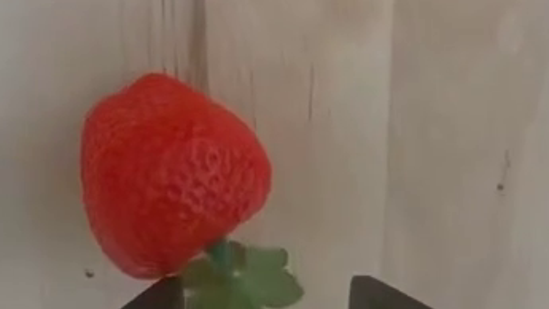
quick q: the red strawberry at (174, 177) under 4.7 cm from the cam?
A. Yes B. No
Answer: B
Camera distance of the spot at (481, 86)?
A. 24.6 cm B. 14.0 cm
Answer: B
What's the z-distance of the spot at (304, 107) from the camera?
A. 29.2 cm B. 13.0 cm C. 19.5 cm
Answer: B
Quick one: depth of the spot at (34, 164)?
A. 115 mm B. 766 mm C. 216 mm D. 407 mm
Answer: A
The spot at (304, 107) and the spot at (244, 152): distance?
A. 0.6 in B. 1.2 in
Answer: B
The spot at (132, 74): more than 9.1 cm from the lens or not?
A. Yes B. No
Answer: A
